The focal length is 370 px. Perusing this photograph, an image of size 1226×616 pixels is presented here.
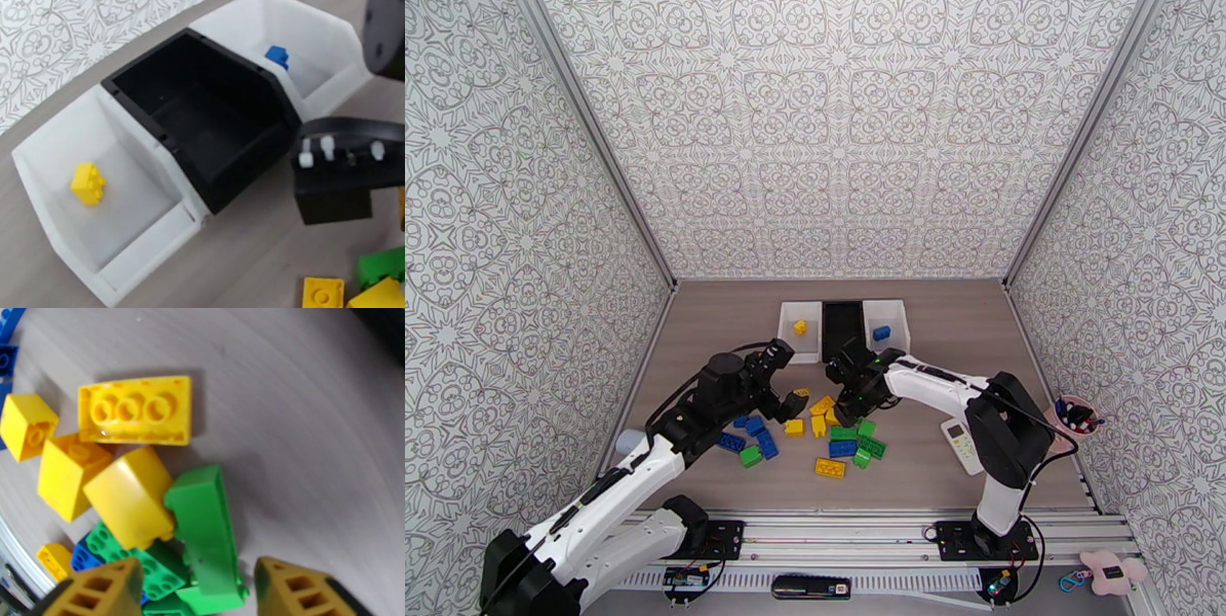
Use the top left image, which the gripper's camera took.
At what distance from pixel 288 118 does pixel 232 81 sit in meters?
0.08

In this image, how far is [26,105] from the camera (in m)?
0.54

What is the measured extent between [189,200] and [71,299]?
15.7 centimetres

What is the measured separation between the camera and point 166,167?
0.30 meters

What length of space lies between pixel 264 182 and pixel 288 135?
5.1cm

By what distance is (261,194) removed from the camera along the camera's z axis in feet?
1.14

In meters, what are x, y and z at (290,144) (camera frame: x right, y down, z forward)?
(0.081, -0.009, 0.338)

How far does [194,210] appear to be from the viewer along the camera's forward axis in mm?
305

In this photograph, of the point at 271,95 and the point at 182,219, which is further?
the point at 271,95

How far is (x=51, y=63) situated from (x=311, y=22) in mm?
384

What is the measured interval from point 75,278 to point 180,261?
4.34 inches

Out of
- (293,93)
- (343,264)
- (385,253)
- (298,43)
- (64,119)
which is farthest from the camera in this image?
(298,43)

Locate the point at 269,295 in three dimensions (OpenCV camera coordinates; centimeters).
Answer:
(5.2, 11.6, 28.6)

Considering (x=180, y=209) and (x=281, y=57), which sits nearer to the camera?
(x=180, y=209)

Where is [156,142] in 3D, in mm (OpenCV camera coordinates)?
(-38, -10, 309)

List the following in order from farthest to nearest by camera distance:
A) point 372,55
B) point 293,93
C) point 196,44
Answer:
point 196,44 → point 293,93 → point 372,55

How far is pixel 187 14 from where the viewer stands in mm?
591

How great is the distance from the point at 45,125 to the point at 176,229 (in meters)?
0.18

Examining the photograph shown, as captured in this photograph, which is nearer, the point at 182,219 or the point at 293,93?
the point at 182,219

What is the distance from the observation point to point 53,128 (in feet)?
1.18

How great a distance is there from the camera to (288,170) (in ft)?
1.17

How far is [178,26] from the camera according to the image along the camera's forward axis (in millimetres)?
572

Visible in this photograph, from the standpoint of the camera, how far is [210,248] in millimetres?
325
